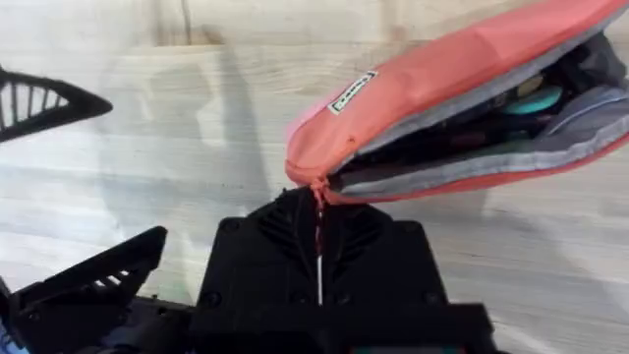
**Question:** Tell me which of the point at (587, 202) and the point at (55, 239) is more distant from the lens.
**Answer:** The point at (55, 239).

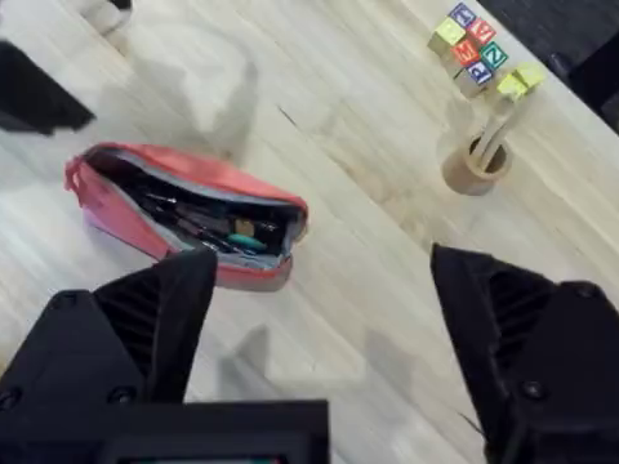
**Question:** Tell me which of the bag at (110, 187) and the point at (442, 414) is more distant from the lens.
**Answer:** The point at (442, 414).

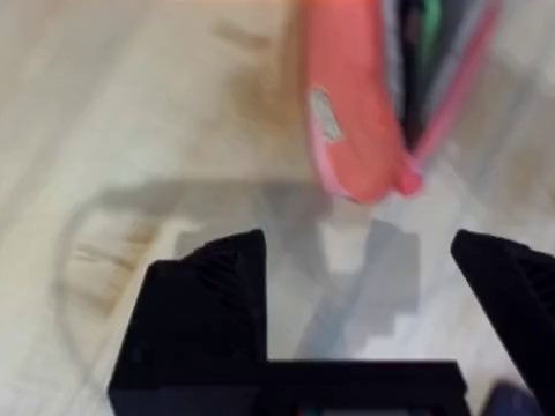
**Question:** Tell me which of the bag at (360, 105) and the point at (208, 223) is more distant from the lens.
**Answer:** The point at (208, 223).

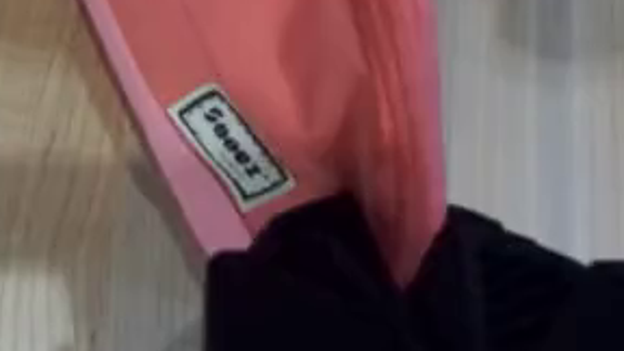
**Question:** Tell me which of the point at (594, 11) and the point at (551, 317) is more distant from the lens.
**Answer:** The point at (594, 11).

